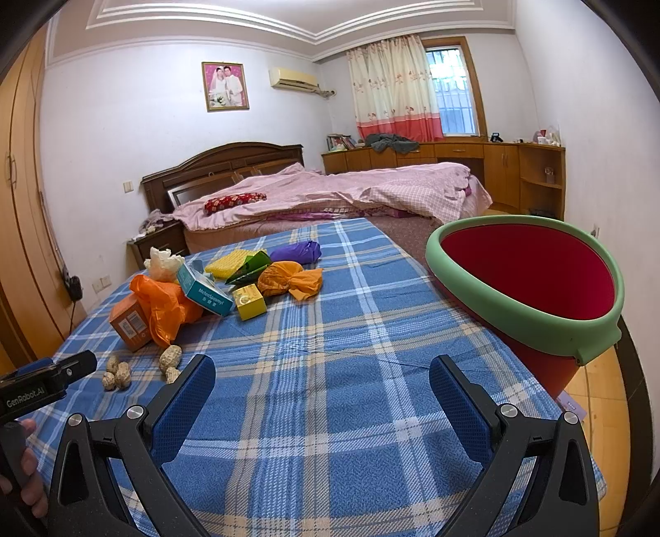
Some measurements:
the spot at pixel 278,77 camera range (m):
2.40
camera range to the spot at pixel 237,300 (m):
0.24
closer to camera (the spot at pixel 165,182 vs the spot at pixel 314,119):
spot at pixel 165,182
